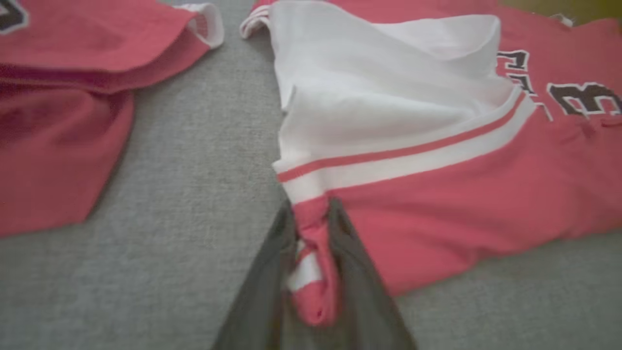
**Question:** Please report the distance between the lens and the surface at (439, 308).
A) 0.05 m
B) 0.09 m
C) 0.03 m
**Answer:** B

**Question:** Please report the distance between the lens and the surface at (86, 76).
A) 0.15 m
B) 0.08 m
**Answer:** B

**Question:** Please report the distance between the lens and the surface at (435, 227).
A) 0.10 m
B) 0.03 m
C) 0.17 m
D) 0.06 m
**Answer:** A

**Question:** Please report the distance between the lens and the surface at (300, 288).
A) 0.02 m
B) 0.01 m
C) 0.08 m
D) 0.04 m
**Answer:** C

**Question:** Please report the distance between the lens and the surface at (53, 39).
A) 0.09 m
B) 0.06 m
**Answer:** A

**Question:** Please report the distance between the lens and the surface at (59, 191).
A) 0.20 m
B) 0.12 m
C) 0.05 m
D) 0.08 m
**Answer:** D

**Question:** So how far away from us is the surface at (91, 198) in this picture?
A) 0.30 m
B) 0.16 m
C) 0.08 m
D) 0.04 m
**Answer:** C

**Question:** how far between the surface at (86, 76) and the surface at (53, 39)
A rough figure will do.
**Answer:** 0.03 m.

